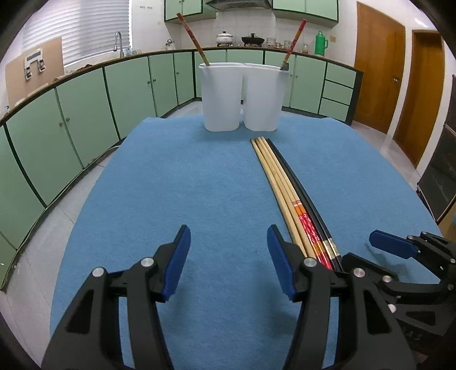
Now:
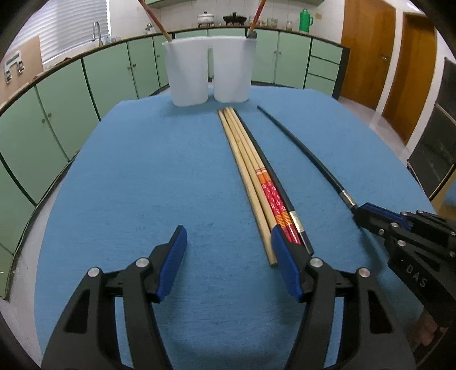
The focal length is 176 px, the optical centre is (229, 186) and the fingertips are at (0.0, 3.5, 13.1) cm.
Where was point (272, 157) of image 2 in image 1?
[305, 190]
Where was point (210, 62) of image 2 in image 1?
[244, 89]
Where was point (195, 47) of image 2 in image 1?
[232, 74]
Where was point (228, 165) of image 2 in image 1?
[265, 196]
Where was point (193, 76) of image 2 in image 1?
[227, 102]
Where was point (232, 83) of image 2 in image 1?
[264, 113]
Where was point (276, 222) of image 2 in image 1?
[312, 250]
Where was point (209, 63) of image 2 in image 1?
[243, 90]
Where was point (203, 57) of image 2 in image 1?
[238, 84]
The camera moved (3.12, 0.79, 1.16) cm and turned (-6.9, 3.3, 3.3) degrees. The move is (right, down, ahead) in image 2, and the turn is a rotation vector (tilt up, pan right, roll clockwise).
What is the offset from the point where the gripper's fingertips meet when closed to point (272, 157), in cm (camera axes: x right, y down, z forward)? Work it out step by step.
Match in image 1: (305, 190)
Lens distortion: too large to triangulate
Depth ≈ 18.9 cm
Right of the camera ≈ 4.8 cm
Down from the camera ≈ -3.2 cm
From the fingertips = (right, down, depth) - fingertips = (4.8, -3.2, 18.9) - (0.0, 3.5, 13.1) = (4.8, -6.7, 5.8) cm
If I closed now, would that point be between the fingertips? no
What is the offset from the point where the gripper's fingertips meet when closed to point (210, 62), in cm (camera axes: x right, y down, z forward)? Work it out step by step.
Match in image 1: (244, 89)
Lens distortion: too large to triangulate
Depth ≈ 23.7 cm
Right of the camera ≈ -3.1 cm
Down from the camera ≈ -20.6 cm
From the fingertips = (right, down, depth) - fingertips = (-3.1, -20.6, 23.7) - (0.0, 3.5, 13.1) = (-3.1, -24.1, 10.6) cm
If I closed now, would that point be between the fingertips? no
